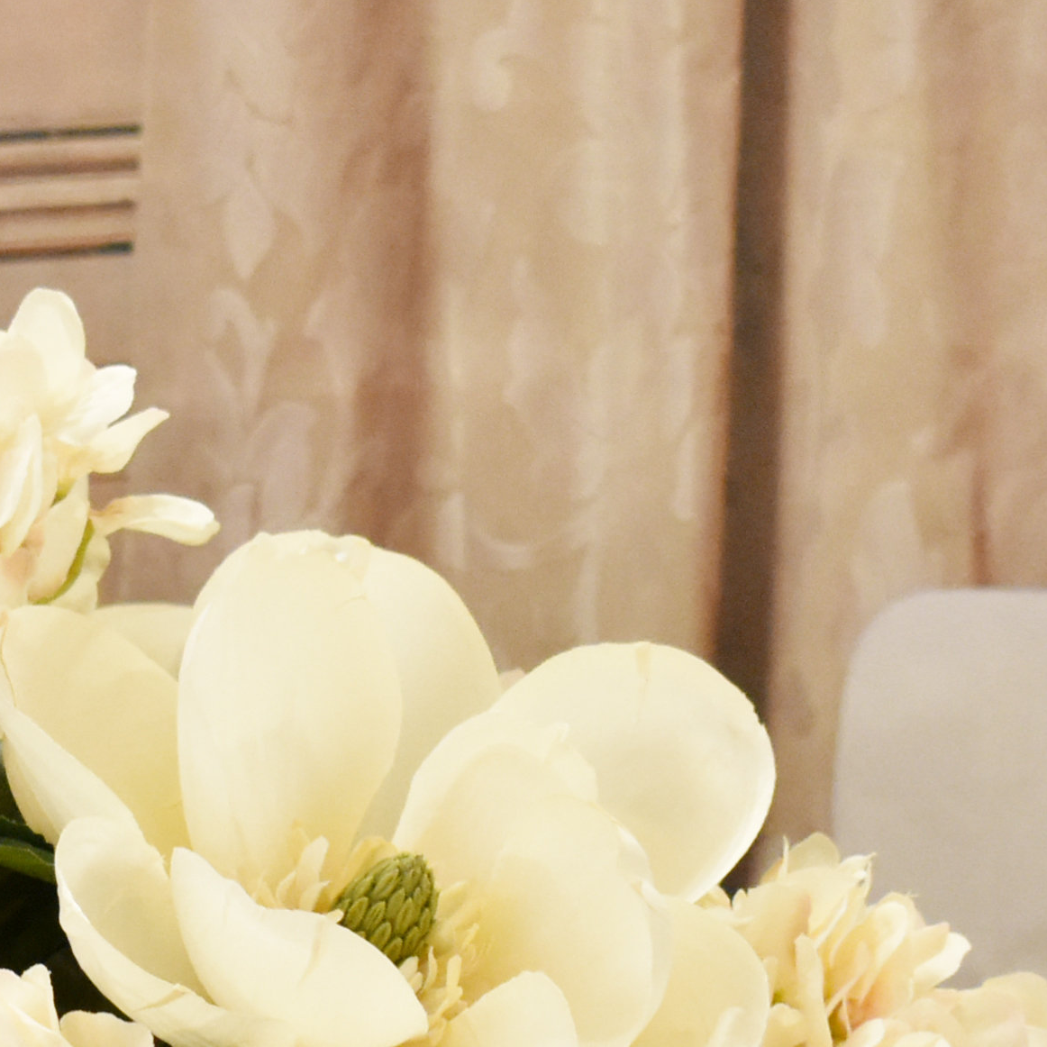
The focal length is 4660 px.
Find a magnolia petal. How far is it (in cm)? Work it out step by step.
Location: (285, 705)
Endpoints: (261, 890), (305, 534)
Size in the image = √((305 - 261)² + (890 - 534)²) = 359 px
Actual size ≈ 8.3 cm
Distance = focal length · actual size / size in the image = 4660 · 8.3 / 359 = 107.7 cm
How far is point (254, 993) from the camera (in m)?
1.025
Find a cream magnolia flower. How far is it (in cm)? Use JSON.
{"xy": [396, 861], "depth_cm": 105.3}
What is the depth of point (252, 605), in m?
1.073
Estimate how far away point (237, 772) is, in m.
1.072
